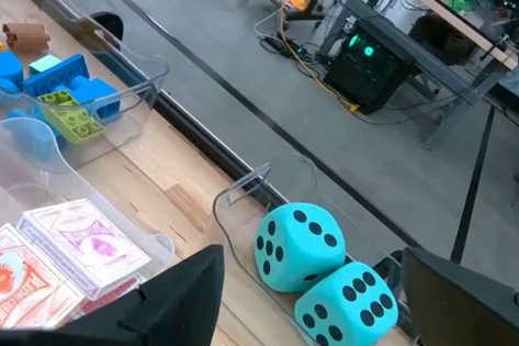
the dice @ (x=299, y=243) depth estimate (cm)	37.9
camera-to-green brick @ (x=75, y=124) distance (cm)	38.0
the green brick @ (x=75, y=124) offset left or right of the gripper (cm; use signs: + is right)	-23.1
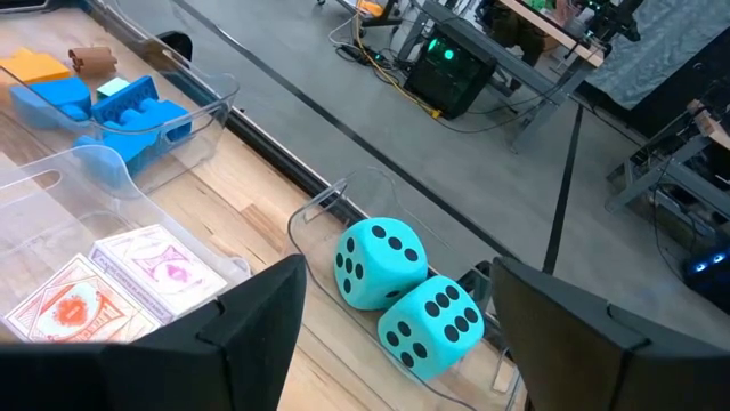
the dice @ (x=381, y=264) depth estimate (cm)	38.2
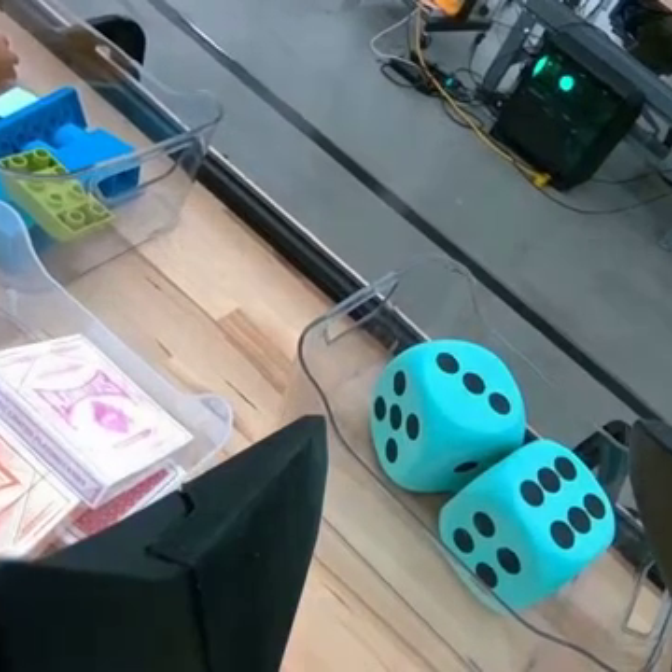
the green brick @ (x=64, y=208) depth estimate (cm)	38.1
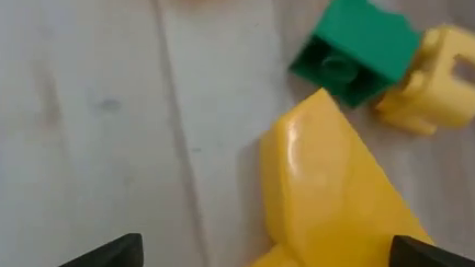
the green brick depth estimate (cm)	11.0
